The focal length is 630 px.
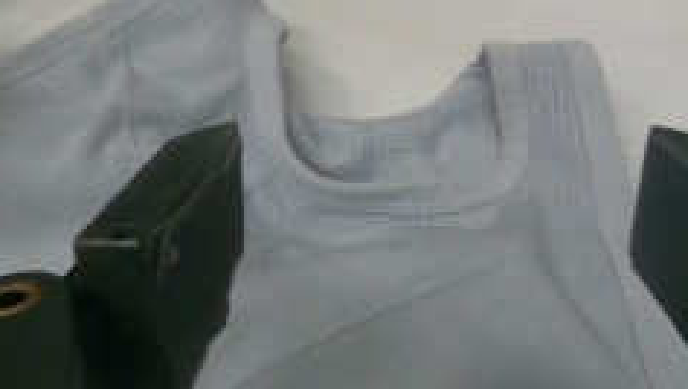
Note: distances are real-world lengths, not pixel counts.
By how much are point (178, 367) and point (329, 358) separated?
0.460 feet

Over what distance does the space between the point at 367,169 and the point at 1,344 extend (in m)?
0.22

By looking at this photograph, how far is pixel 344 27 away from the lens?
0.34m

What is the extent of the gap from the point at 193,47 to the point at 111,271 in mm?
197

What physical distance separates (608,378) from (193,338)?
167 millimetres

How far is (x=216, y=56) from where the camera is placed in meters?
0.25

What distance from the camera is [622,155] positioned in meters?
0.27

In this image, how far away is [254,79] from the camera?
0.25 meters

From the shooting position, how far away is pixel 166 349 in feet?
0.25

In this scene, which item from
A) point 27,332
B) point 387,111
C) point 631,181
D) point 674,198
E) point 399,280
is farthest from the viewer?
point 387,111

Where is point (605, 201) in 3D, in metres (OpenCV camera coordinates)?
(0.107, 0.003, 0.255)

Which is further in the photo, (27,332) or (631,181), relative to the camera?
(631,181)

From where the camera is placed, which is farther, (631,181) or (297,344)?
(631,181)

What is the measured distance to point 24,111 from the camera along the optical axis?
239 millimetres

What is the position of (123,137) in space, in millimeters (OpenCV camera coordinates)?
(-83, -22, 240)

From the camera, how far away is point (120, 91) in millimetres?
245

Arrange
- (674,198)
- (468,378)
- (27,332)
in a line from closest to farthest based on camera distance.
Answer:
(27,332), (674,198), (468,378)

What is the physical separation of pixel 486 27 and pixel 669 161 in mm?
265

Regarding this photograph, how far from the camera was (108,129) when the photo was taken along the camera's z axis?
24.0 cm

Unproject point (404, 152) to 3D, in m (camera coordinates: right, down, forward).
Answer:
(0.028, -0.019, 0.282)

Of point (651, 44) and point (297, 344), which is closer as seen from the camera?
point (297, 344)

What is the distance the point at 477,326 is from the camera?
0.713 feet
